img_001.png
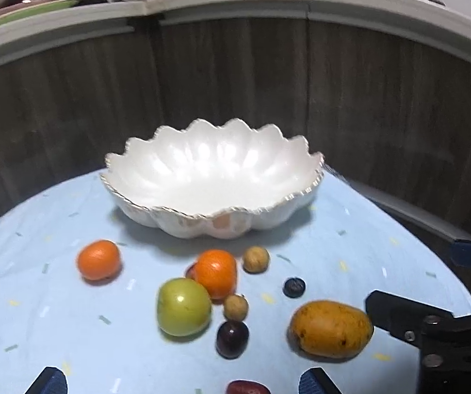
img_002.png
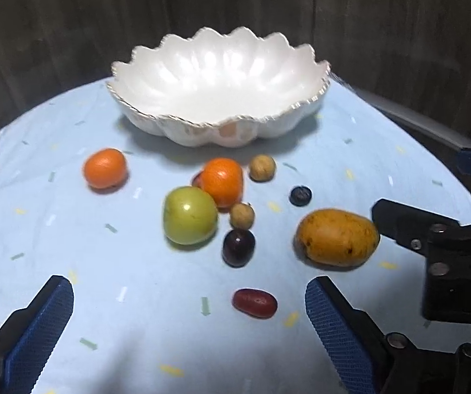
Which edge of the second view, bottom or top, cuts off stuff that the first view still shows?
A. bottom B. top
B.

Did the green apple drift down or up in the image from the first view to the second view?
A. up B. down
A.

